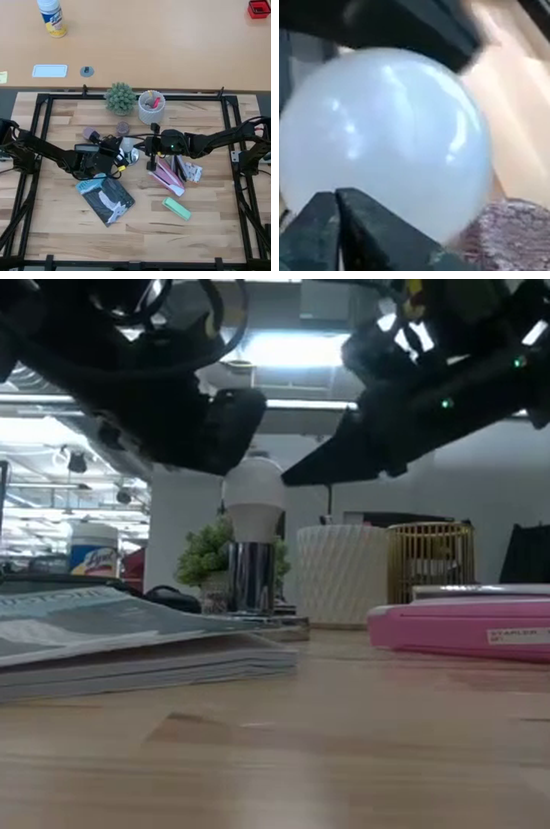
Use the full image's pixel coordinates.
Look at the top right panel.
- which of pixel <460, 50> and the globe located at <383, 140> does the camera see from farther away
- My answer is pixel <460, 50>.
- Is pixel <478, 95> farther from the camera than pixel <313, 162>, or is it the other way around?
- Pixel <478, 95> is the more distant one.
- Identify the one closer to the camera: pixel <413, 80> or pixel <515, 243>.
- Pixel <413, 80> is closest.
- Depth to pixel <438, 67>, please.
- 12.6 cm or so.
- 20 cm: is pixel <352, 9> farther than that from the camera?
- No
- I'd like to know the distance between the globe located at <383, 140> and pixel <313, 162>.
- Looks like 1.8 cm.
